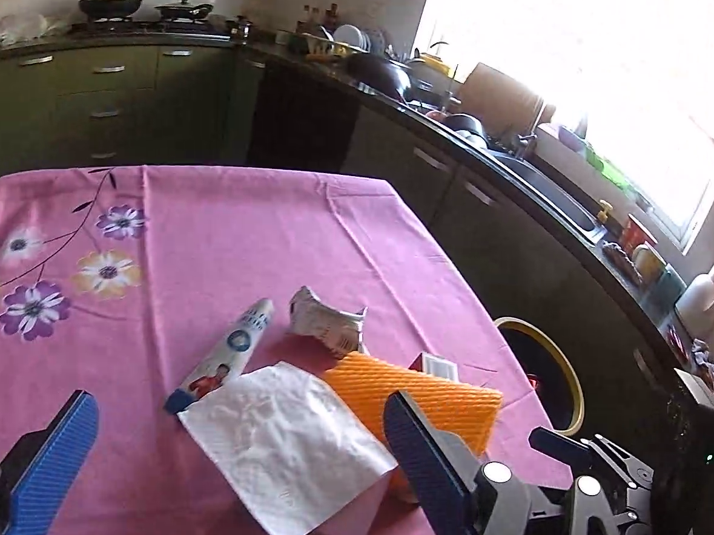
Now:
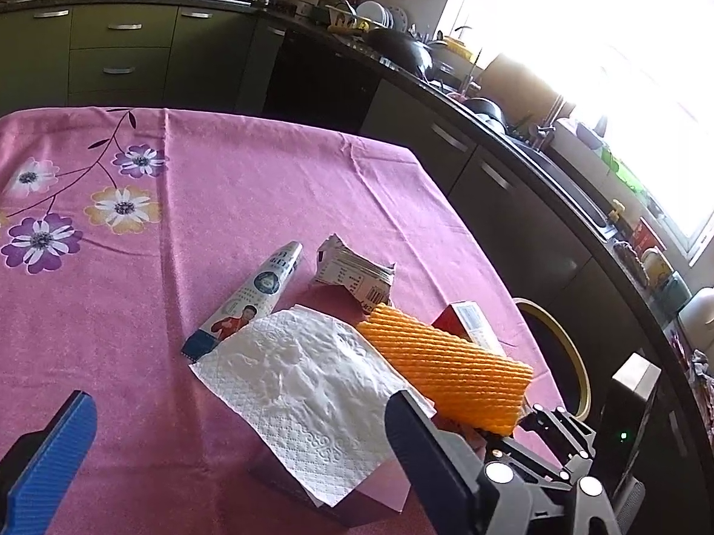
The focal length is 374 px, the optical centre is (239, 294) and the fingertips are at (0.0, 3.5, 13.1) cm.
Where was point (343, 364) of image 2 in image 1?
[311, 420]
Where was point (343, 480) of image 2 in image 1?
[301, 523]
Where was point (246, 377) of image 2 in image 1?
[225, 428]
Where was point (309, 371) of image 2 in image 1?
[279, 426]
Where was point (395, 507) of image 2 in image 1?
out of view
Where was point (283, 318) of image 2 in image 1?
[264, 375]
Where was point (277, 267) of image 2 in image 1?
[248, 325]
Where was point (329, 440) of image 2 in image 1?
[292, 488]
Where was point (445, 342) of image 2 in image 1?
[409, 386]
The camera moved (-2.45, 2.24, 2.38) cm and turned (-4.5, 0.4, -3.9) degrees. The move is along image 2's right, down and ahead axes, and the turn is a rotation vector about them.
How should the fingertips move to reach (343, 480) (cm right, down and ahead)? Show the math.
In image 1: (301, 523)
Lens distortion: too large to triangulate
Depth ≈ 15.5 cm
Right of the camera ≈ 4.9 cm
Down from the camera ≈ 8.7 cm
From the fingertips = (right, down, depth) - fingertips = (4.9, 8.7, 15.5) - (0.0, 3.5, 13.1) = (4.9, 5.2, 2.4) cm
Would the fingertips close on that exact spot? no
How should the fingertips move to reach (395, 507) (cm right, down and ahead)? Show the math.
In image 1: out of view, so can't triangulate
Depth ≈ 15.3 cm
Right of the camera ≈ 7.8 cm
Down from the camera ≈ 10.7 cm
From the fingertips = (right, down, depth) - fingertips = (7.8, 10.7, 15.3) - (0.0, 3.5, 13.1) = (7.8, 7.2, 2.2) cm
Would the fingertips close on that exact spot? no
